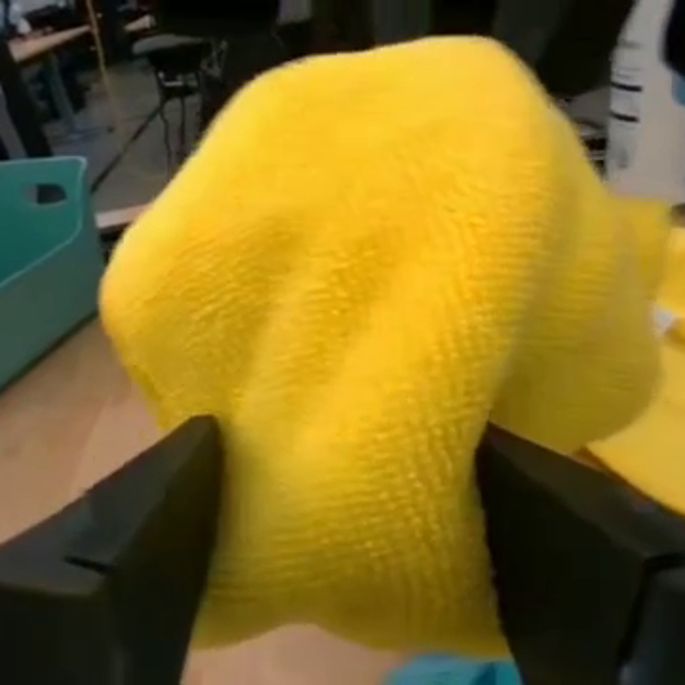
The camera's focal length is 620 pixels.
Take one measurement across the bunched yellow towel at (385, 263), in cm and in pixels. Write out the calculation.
Real size ~ 9.9 cm
Edges: (370, 643), (394, 44)
Size in pixels = sqrt((394 - 370)**2 + (643 - 44)**2) = 599 px
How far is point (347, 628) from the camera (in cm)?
9.5
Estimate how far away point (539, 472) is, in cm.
8.1
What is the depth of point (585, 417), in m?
0.110
